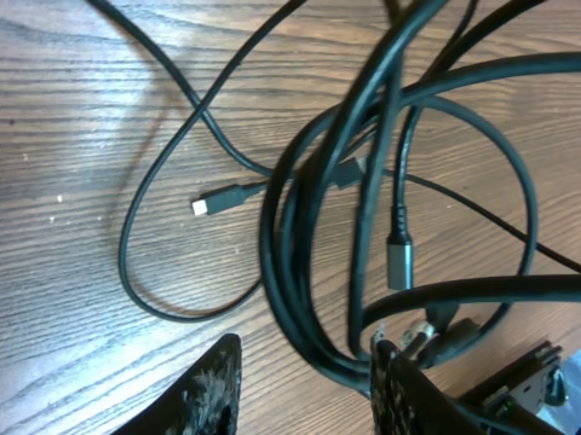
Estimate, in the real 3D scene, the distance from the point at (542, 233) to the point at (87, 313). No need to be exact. The distance is about 45 cm.
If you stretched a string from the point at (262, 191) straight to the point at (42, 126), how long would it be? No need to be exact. Approximately 12 cm.
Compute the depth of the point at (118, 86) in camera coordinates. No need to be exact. Around 19 cm.
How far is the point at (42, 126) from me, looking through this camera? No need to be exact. 18 cm or so.
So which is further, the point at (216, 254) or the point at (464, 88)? The point at (464, 88) is the more distant one.
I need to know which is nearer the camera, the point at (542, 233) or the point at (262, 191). The point at (262, 191) is in front.
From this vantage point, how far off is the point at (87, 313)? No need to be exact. Roughly 21 cm from the viewpoint.
